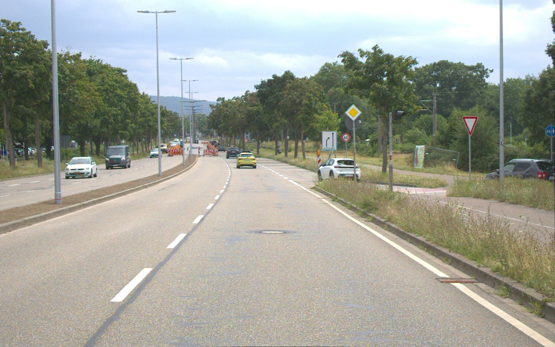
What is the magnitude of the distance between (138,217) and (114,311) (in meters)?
14.3

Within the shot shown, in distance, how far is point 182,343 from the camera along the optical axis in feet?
26.8

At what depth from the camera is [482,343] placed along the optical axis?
8.13 metres

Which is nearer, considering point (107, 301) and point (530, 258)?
point (107, 301)

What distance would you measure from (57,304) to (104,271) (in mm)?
2843

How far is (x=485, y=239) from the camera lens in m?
13.5

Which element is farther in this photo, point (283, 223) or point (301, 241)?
point (283, 223)

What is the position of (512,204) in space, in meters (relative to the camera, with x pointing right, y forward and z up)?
(6.23, 26.07, -0.91)

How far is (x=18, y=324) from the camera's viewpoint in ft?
29.4

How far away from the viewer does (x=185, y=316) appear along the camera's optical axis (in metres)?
9.34

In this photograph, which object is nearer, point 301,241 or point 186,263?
point 186,263

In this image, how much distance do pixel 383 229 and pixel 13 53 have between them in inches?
2469

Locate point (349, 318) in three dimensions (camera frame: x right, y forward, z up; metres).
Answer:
(0.70, 9.35, -1.39)

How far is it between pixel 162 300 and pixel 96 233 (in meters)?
8.71

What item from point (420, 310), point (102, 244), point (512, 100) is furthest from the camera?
point (512, 100)

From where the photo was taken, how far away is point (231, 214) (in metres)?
25.1

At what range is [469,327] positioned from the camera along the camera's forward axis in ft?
29.2

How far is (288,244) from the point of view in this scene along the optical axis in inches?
673

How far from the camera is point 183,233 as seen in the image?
1909 cm

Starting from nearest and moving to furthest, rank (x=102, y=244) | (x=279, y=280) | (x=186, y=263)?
(x=279, y=280) → (x=186, y=263) → (x=102, y=244)

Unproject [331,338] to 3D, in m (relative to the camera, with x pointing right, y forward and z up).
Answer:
(0.47, 8.37, -1.41)

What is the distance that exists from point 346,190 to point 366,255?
63.0ft

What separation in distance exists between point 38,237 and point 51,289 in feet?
23.4
